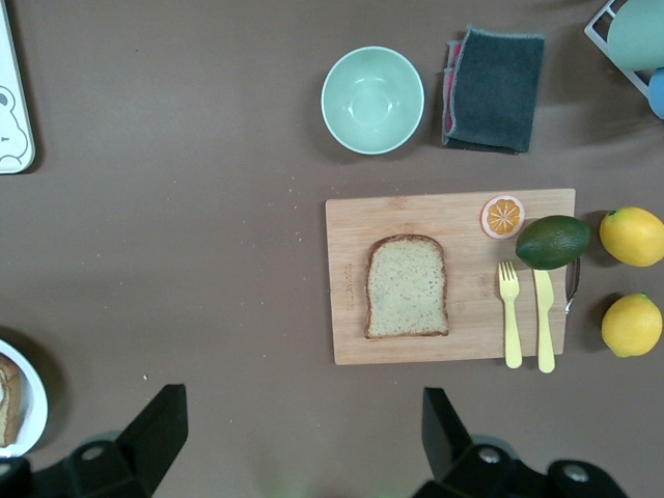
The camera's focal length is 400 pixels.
How wide does the slice measure? Answer: approximately 4.3 in
